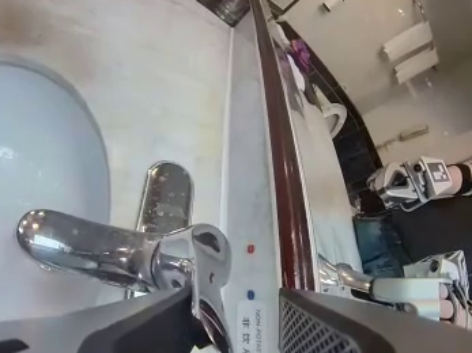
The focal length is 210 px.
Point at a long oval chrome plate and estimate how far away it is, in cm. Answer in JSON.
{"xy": [163, 204], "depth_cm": 24.3}
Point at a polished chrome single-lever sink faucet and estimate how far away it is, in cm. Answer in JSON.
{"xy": [95, 250], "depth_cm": 11.0}
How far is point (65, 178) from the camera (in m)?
0.216
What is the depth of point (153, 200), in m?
0.235
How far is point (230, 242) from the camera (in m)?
0.272
